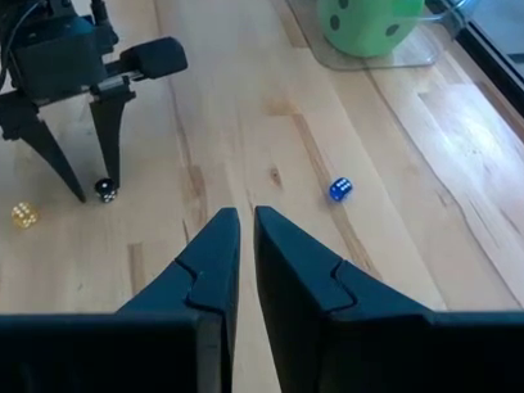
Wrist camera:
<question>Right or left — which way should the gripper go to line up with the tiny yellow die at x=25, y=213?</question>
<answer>Left</answer>
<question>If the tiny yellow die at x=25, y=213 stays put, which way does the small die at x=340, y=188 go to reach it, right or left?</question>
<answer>Left</answer>
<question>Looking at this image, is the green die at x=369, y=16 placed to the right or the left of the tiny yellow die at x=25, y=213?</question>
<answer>Right</answer>
